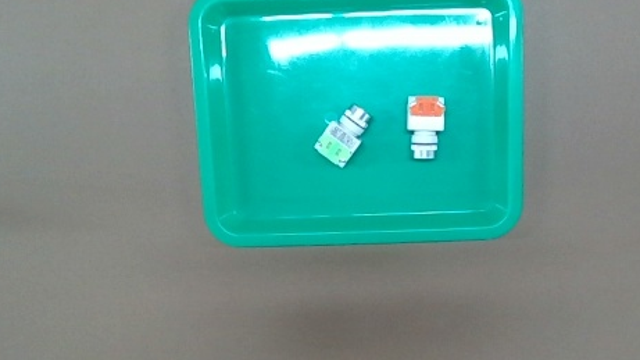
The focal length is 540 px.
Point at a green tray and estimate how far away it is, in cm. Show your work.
Position in the image: (286, 54)
Endpoints: (197, 118), (523, 105)
Span in pixels = sqrt((523 - 197)**2 + (118 - 105)**2) = 326 px
Physical span ~ 33.0 cm
Distance = focal length * physical span / span in pixels = 540 * 33.0 / 326 = 54.7 cm
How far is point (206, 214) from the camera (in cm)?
56.4
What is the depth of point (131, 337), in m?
0.612
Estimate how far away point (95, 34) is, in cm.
56.5
